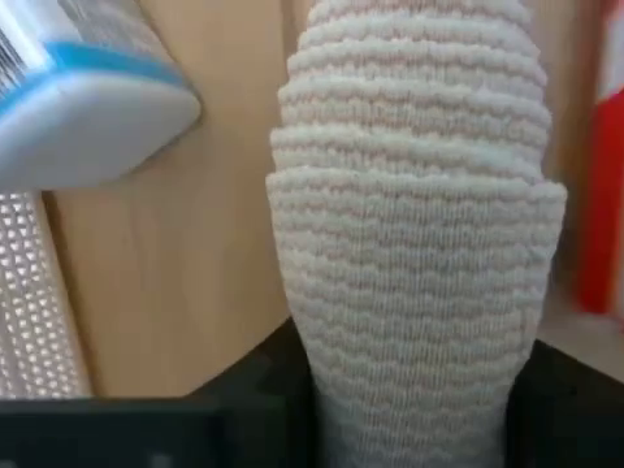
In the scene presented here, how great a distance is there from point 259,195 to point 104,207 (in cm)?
5.4

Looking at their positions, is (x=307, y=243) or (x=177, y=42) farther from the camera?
(x=177, y=42)

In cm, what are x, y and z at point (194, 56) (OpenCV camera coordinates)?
(-3.5, -5.3, 13.0)

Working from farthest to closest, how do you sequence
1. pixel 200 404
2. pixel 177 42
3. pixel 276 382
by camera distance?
1. pixel 177 42
2. pixel 276 382
3. pixel 200 404

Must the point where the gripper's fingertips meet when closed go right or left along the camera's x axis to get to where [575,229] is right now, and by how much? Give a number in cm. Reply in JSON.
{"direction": "right", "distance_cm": 5.4}

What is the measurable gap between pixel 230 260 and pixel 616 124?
4.46 inches

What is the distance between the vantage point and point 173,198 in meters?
0.139

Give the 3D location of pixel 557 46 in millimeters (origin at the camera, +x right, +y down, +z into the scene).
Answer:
(66, -51, 107)

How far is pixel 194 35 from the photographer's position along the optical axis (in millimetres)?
129

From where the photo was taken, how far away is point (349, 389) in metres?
0.068

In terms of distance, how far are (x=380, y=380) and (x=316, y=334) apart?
1.3 cm

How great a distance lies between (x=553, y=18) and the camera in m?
0.106

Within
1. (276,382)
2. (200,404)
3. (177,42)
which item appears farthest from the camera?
(177,42)

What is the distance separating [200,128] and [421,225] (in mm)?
93

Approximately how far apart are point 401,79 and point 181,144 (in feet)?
0.294

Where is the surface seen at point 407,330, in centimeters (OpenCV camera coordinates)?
(1.5, 1.5, 6.4)

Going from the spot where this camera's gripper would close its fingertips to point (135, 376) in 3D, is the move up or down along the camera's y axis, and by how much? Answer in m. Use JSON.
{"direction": "down", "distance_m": 0.031}

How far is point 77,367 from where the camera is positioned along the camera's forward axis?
15.3cm

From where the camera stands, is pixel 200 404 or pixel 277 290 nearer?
pixel 200 404

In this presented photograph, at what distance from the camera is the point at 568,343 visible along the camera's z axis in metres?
0.119

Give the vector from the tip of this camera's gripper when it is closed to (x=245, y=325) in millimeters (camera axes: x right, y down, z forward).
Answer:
(-43, 10, 35)

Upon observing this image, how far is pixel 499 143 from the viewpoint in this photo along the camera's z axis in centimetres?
6.5

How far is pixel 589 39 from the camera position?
0.341 feet

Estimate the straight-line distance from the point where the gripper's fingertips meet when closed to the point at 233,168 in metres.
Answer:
0.065

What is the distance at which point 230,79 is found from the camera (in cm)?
12.9
